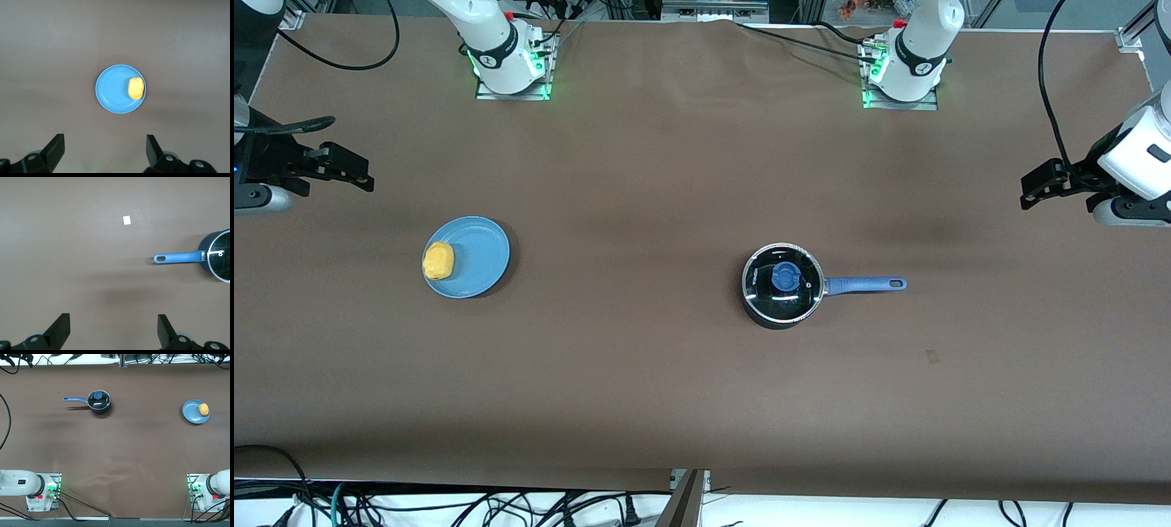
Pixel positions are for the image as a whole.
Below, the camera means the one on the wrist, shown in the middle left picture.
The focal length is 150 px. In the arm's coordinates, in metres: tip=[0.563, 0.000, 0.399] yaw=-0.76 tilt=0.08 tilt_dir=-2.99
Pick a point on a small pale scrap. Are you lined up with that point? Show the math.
Small pale scrap: at (127, 220)
Spot straight below the gripper: (126, 260)
Gap right in the image ≈ 0.006 m
Gap up in the image ≈ 0.149 m
Image right, in the arm's axes = (cos(yaw), sin(yaw)) = (cos(-0.76), sin(-0.76)) = (0.725, -0.689)
Image up, in the arm's axes = (-sin(yaw), cos(yaw)) = (0.689, 0.725)
Move = gap right * image right + gap up * image up = 0.006 * (0.725, -0.689) + 0.149 * (0.689, 0.725) = (0.107, 0.104) m
Target = tip + move = (0.563, 0.000) + (0.107, 0.104) = (0.670, 0.104) m
Length of the move = sqrt(0.107^2 + 0.104^2) = 0.149 m
Lined up (within 0.02 m)? 0.149 >= 0.02, so no
